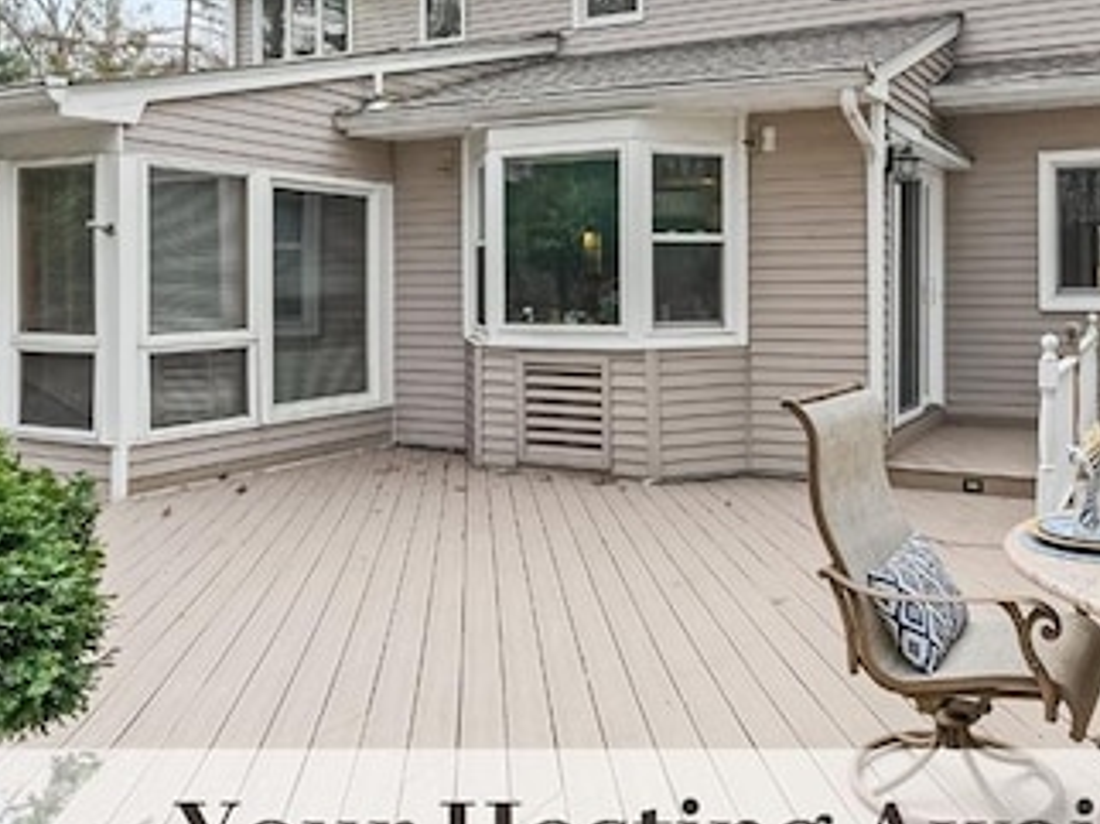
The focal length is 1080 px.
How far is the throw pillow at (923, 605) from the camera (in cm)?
292.6
